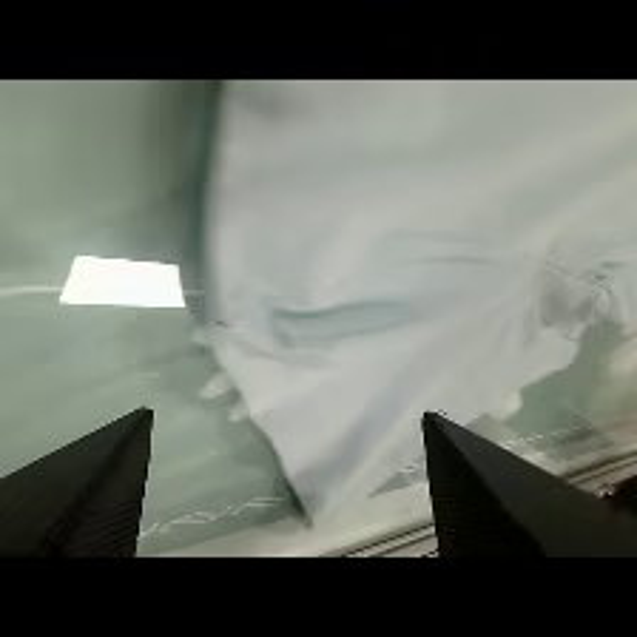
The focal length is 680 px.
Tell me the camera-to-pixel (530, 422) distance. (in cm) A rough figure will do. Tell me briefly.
Roughly 44 centimetres from the viewpoint.

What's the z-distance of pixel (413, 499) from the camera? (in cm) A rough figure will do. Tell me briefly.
Around 41 centimetres.

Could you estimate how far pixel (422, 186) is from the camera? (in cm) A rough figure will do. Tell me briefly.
Depth: 23 centimetres.

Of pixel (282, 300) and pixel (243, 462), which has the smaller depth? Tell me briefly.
Should be pixel (282, 300).

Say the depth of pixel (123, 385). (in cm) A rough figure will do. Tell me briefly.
About 22 centimetres from the camera.

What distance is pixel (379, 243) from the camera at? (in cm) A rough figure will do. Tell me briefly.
The camera is 24 centimetres from pixel (379, 243).

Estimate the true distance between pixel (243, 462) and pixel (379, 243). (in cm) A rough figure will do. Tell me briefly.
About 11 centimetres.

